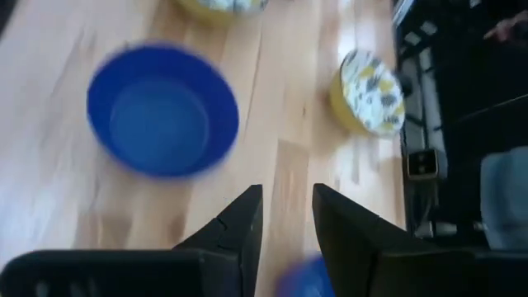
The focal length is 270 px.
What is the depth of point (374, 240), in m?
0.062
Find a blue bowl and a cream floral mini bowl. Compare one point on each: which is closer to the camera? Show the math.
Blue bowl: pixel (163, 111), depth ≈ 26.4 cm
Cream floral mini bowl: pixel (365, 90), depth ≈ 40.2 cm
Depths: 26.4 < 40.2
Closer: blue bowl
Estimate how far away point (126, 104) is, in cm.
24.7
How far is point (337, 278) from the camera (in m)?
0.081
